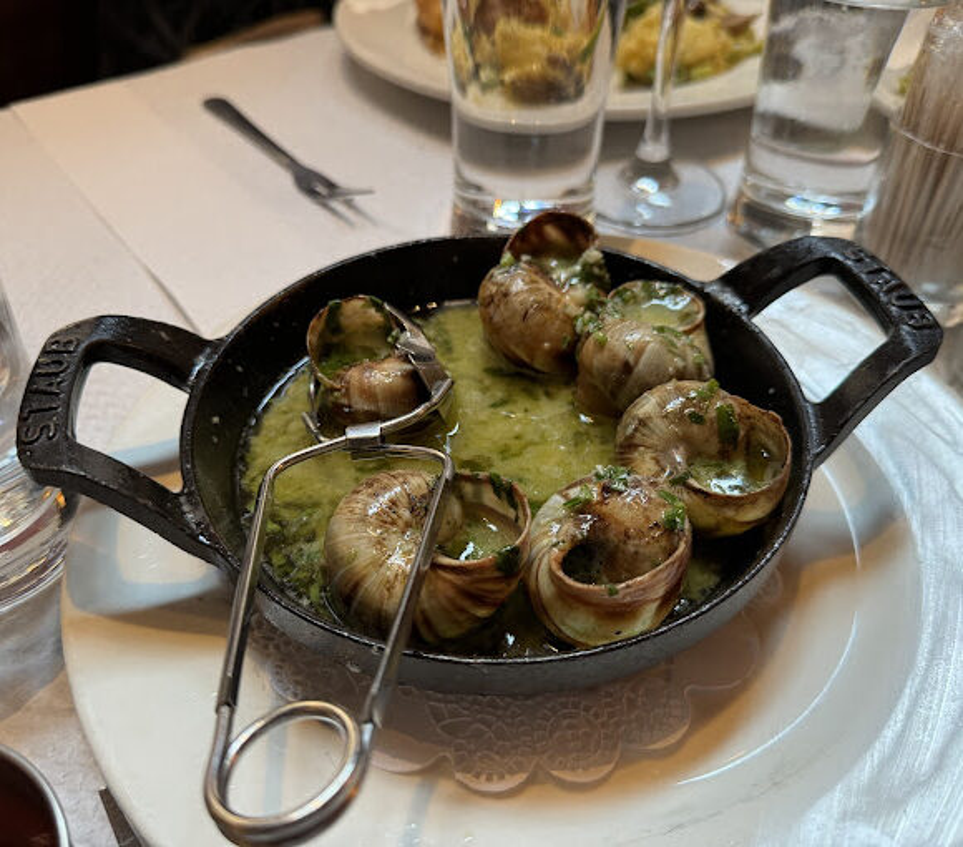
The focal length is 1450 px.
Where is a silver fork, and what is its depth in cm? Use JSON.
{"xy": [289, 161], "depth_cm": 54.3}
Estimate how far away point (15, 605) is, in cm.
37.0
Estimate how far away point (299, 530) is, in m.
0.366
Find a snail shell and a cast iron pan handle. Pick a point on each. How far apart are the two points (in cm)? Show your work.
Snail shell: pixel (394, 545), depth ≈ 32.9 cm
Cast iron pan handle: pixel (63, 402), depth ≈ 34.7 cm
Difference in the image plane ≈ 8.6 cm
Depth difference = 34.7 - 32.9 = 1.8 cm
Total distance = sqrt(difference in the image plane^2 + depth difference^2) = sqrt(8.6^2 + 1.8^2) = 8.8 cm
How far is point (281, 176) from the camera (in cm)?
54.2
